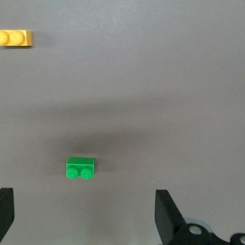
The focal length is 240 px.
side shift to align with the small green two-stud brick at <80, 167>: 36 millimetres left
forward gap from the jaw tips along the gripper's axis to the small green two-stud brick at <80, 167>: 365 millimetres
